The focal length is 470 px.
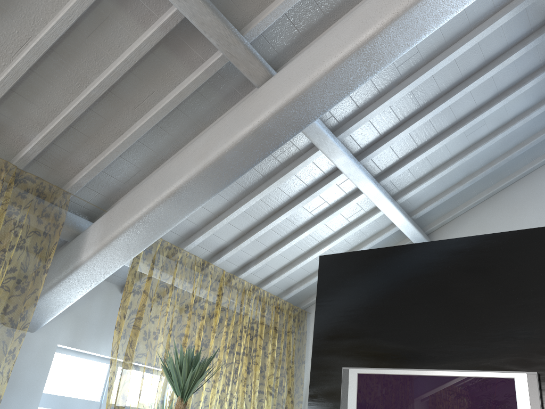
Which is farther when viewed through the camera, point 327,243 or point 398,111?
point 327,243

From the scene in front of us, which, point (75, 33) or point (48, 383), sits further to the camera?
point (48, 383)

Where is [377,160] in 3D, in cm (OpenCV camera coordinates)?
(99, -42, 446)

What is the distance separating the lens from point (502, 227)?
5113 millimetres

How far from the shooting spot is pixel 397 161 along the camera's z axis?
14.9 ft

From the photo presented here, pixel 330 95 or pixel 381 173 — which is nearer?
pixel 330 95

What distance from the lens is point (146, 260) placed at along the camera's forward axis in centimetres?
991

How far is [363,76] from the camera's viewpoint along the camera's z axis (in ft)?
9.75

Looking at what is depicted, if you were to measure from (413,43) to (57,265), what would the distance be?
10.1ft

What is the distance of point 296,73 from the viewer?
3005mm

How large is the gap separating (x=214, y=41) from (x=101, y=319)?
10.00 feet

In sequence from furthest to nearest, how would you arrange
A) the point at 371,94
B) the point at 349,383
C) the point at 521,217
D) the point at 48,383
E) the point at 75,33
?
the point at 521,217 > the point at 48,383 > the point at 371,94 > the point at 349,383 > the point at 75,33

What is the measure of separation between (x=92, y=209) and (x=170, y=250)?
670 cm

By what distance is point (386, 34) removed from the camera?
2792mm

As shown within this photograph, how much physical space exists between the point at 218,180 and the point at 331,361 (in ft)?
5.64

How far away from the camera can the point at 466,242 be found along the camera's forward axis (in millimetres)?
3546

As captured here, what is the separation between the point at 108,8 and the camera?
2838mm

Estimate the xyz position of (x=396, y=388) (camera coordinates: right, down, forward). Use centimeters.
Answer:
(88, 130, 334)

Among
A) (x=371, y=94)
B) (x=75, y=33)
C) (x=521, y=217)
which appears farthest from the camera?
(x=521, y=217)

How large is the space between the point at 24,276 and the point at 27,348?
5.24 m

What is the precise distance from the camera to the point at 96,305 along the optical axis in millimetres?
4612

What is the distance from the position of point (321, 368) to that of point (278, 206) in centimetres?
155

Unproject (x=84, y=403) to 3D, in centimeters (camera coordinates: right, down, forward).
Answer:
(-179, 189, 448)
